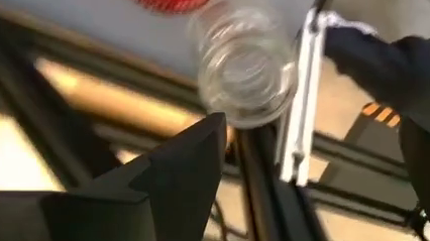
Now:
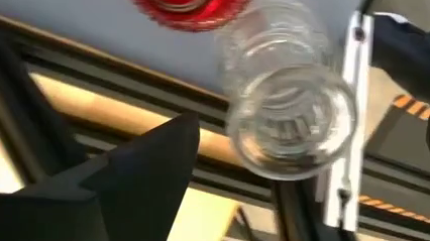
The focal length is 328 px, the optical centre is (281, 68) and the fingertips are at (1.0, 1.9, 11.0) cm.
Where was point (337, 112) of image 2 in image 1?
[281, 75]
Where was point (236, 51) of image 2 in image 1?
[206, 33]
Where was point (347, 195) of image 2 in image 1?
[300, 157]
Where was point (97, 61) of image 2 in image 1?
[84, 47]
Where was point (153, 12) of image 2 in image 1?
out of view
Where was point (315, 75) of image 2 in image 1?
[268, 48]
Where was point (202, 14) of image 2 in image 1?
out of view
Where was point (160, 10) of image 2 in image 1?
out of view
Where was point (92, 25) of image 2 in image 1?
[81, 15]
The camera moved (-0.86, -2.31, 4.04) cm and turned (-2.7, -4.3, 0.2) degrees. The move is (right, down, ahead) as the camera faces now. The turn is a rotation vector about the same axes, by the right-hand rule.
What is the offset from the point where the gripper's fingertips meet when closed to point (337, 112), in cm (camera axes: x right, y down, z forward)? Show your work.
Same point in image 1: (281, 75)
Lens distortion: small
Without the rotation = (281, 75) rotated by (2.7, 4.3, -0.2) degrees = (306, 59)
Shift in y = 59 - 112 = -53 px
Pixels from centre = 59 - 68 = -9 px
Depth = (focal length * move down - pixels from centre * move ahead) / shift = (328 * (-2.31) - (-9) * 4.04) / (-53) = (-757.68 - (-36.36)) / (-53) = -721.32 / (-53) = 13.6 cm
Right of the camera = (x - centre x) * depth / focal length = (337 - 281) * 13.6 / 328 = 2.3 cm
Down from the camera = (y - centre y) * depth / focal length = (112 - 68) * 13.6 / 328 = 1.8 cm
Offset = (right, down, depth) - fingertips = (2.3, 1.8, 13.6) - (1.0, 1.9, 11.0) = (1.3, -0.1, 2.6) cm
Is that point where the fingertips would close? no
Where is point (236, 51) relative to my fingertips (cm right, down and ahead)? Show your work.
Same point in image 1: (206, 33)
Lens distortion: small
Without the rotation = (206, 33) rotated by (2.7, 4.3, -0.2) degrees = (231, 18)
Shift in y = 18 - 51 = -33 px
Pixels from centre = 18 - 68 = -50 px
Depth = (focal length * move down - pixels from centre * move ahead) / shift = (328 * (-2.31) - (-50) * 4.04) / (-33) = (-757.68 - (-202)) / (-33) = -555.68 / (-33) = 16.8 cm
Right of the camera = (x - centre x) * depth / focal length = (236 - 281) * 16.8 / 328 = -2.3 cm
Down from the camera = (y - centre y) * depth / focal length = (51 - 68) * 16.8 / 328 = -0.9 cm
Offset = (right, down, depth) - fingertips = (-2.3, -0.9, 16.8) - (1.0, 1.9, 11.0) = (-3.3, -2.8, 5.8) cm
Is that point where the fingertips would close? no
